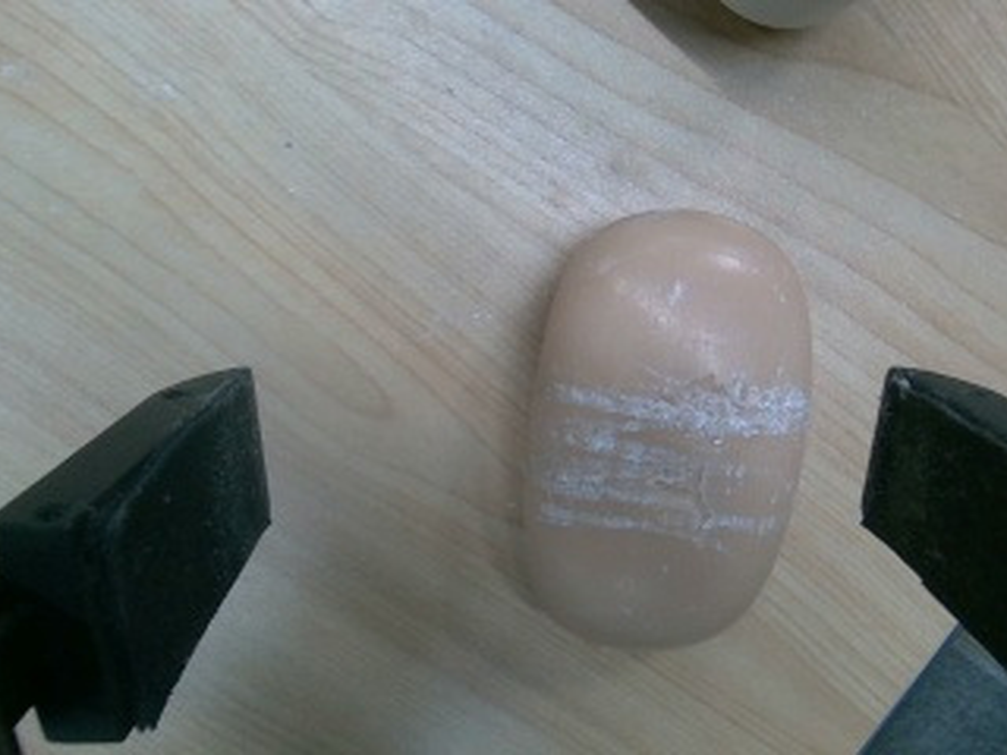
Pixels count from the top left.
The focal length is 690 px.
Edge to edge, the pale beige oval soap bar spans 55 mm.
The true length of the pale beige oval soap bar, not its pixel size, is 88 mm.
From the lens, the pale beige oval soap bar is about 131 mm away.
